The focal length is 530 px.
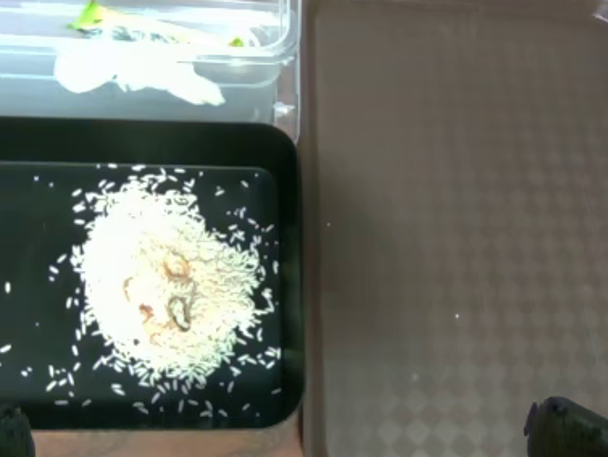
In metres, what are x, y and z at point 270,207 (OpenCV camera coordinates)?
(-0.024, -0.014, 0.360)

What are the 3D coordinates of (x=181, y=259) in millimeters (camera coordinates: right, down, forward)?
(-77, 19, 326)

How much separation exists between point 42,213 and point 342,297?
0.205 m

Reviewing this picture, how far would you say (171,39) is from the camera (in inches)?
15.10

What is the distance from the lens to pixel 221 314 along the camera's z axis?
0.323m

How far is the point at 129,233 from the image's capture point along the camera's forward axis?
33.6 centimetres

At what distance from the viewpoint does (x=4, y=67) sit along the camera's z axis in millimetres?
295

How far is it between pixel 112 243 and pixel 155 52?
0.406 ft

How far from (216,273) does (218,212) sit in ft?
0.150

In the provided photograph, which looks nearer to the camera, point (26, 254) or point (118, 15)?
point (26, 254)

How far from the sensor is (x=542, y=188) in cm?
39.3

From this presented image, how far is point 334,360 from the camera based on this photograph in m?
0.325

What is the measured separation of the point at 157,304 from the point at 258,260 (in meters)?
0.071

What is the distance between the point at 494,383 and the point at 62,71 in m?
0.323

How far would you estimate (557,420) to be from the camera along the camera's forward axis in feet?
0.294

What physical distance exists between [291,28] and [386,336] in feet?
0.634

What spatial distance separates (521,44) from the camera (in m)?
0.446

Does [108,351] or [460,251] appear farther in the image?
[460,251]

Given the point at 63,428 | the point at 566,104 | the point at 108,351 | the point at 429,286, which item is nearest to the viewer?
the point at 63,428

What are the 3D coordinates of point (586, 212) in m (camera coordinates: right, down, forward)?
(0.204, -0.011, 0.390)

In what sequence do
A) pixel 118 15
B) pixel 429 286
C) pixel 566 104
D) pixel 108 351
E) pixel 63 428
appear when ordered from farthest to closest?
pixel 566 104 > pixel 118 15 > pixel 429 286 > pixel 108 351 > pixel 63 428

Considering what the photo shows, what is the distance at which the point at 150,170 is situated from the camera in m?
0.359
